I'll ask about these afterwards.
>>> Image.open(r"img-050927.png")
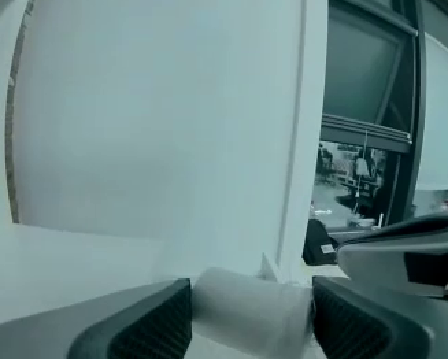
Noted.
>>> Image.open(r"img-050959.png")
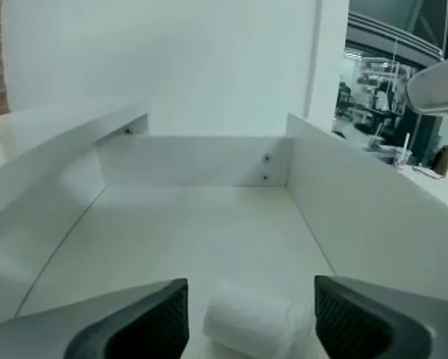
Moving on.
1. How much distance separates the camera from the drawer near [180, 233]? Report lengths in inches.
About 8.9 inches from the camera.
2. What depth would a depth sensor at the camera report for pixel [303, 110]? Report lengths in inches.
Somewhere near 24.6 inches.
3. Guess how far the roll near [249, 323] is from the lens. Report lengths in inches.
Somewhere near 3.9 inches.
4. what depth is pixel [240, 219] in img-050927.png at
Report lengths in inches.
It's roughly 29.2 inches from the lens.
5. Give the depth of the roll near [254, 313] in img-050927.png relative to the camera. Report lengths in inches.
Roughly 3.1 inches from the viewpoint.
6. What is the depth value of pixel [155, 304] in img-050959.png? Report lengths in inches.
It's roughly 2.7 inches from the lens.
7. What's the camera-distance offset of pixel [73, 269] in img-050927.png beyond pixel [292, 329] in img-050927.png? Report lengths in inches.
By about 7.5 inches.
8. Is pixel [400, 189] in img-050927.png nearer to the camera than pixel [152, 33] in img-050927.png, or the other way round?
Pixel [152, 33] in img-050927.png is closer to the camera.
